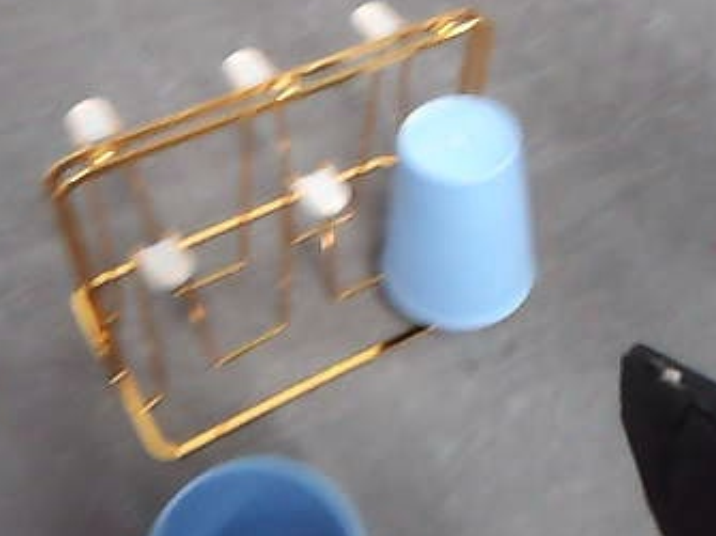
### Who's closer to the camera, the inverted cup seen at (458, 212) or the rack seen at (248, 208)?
The inverted cup.

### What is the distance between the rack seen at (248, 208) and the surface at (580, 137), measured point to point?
23.2 cm.

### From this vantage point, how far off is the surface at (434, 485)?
51.6 cm.

